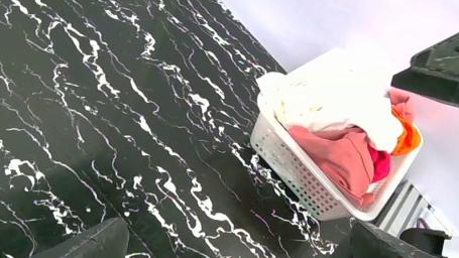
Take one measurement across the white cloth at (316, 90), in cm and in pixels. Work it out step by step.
Physical size ≈ 22.7 cm
Edge pixels: (260, 77), (391, 108)
Apparent size = sqrt((391 - 260)^2 + (108 - 77)^2) = 135 px
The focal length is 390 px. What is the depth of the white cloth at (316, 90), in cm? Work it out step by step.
Depth = focal length * physical size / apparent size = 390 * 22.7 / 135 = 65.6 cm
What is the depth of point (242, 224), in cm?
60.7
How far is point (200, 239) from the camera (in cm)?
55.7
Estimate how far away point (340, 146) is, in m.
0.56
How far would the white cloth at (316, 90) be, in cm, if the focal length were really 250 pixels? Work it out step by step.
Depth = focal length * physical size / apparent size = 250 * 22.7 / 135 = 42.0 cm
